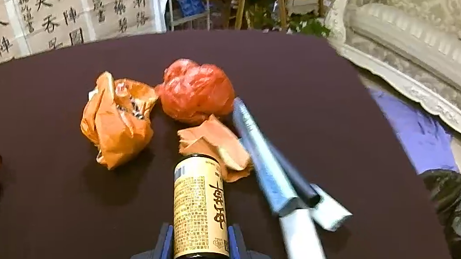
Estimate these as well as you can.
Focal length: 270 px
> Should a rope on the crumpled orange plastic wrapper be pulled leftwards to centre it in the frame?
no
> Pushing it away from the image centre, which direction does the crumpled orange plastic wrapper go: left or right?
left
